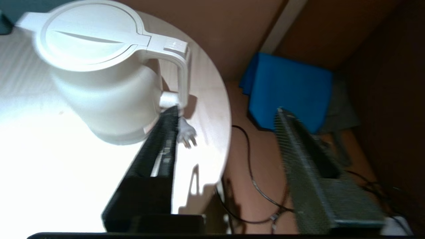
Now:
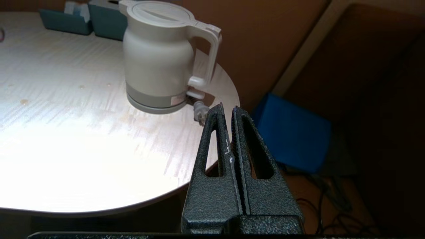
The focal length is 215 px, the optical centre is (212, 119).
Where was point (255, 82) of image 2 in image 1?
[242, 36]
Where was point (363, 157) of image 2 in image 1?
[366, 108]
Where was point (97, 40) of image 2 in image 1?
[26, 40]
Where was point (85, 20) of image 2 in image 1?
out of view
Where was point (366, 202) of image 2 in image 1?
[366, 153]
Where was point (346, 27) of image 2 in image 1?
out of view
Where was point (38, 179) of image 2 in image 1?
out of view
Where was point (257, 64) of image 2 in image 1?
[242, 15]
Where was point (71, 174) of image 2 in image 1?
out of view
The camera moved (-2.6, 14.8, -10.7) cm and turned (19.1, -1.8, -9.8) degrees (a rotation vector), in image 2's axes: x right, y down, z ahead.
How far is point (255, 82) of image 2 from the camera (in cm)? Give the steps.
In image 1: (242, 36)
Lens distortion: small
With the camera's turn undone = (242, 36) rotated by (-19.1, 1.8, 9.8) degrees = (254, 117)
Shift in y = 117 - 82 = 35 px
Pixels from centre = 117 - 119 = -2 px
Depth = (focal length · move down - pixels from centre · move ahead) / shift = (215 · 14.8 - (-2) · (-10.7)) / 35 = (3182 - 21.4) / 35 = 3160.6 / 35 = 90.3 cm
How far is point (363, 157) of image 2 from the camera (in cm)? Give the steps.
In image 1: (366, 108)
Lens distortion: small
With the camera's turn undone = (366, 108) rotated by (-19.1, 1.8, 9.8) degrees = (380, 212)
Shift in y = 212 - 157 = 55 px
Pixels from centre = 212 - 119 = 93 px
Depth = (focal length · move down - pixels from centre · move ahead) / shift = (215 · 14.8 - 93 · (-10.7)) / 55 = (3182 - (-995.1)) / 55 = 4177.1 / 55 = 75.9 cm
